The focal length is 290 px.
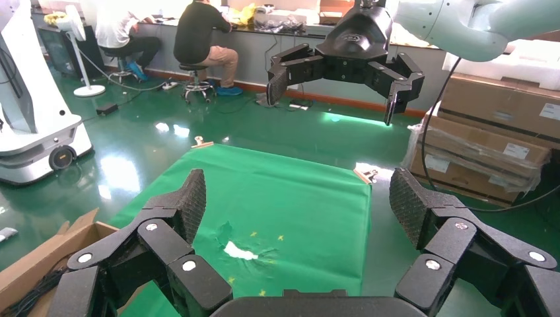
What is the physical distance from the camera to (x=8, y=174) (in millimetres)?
1998

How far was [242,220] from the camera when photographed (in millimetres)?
691

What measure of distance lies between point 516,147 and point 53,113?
3175mm

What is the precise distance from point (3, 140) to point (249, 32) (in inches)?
98.01

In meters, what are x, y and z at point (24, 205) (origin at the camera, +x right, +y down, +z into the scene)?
(-1.729, 0.291, 1.923)

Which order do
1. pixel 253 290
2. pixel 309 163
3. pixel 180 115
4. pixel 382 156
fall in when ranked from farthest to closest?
pixel 180 115 → pixel 382 156 → pixel 309 163 → pixel 253 290

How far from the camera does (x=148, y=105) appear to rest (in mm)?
3369

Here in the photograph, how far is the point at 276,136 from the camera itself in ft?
9.360

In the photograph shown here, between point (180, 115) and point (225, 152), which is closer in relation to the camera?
point (225, 152)

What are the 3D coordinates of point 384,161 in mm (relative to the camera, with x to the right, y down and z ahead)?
(908, -5, 2505)

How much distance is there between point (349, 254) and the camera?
612 millimetres

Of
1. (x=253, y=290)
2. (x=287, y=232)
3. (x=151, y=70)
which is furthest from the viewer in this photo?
(x=151, y=70)

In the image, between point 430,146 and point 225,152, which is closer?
point 225,152

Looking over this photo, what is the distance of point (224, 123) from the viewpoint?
10.051 ft

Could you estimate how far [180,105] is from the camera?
11.209 ft

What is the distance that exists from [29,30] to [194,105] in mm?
1646

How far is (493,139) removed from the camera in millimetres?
1739

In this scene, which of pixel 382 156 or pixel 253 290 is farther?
pixel 382 156

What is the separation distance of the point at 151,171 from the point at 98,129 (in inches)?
40.88

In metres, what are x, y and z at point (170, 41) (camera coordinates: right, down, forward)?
(-1.489, -1.627, 3.845)

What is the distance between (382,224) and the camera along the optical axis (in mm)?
1907

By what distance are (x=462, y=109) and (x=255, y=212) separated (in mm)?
1636

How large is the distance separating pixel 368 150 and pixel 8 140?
277.5 centimetres
